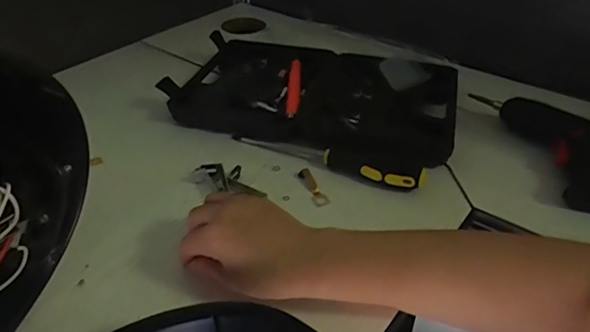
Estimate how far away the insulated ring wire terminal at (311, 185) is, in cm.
47.9
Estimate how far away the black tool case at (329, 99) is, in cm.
60.1
